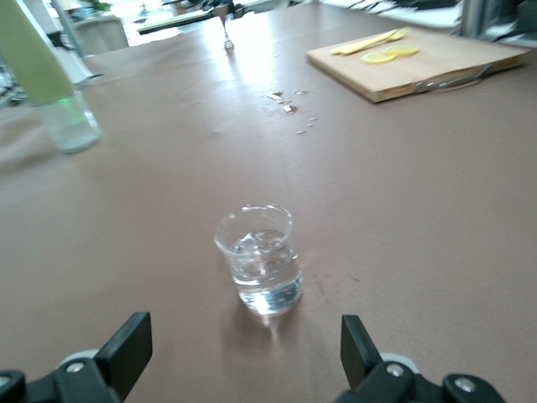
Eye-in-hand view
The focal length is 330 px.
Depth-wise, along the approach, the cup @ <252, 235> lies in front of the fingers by 7.6 centimetres.
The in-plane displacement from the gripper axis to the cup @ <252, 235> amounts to 0.1 centimetres to the left and 2.8 centimetres up.
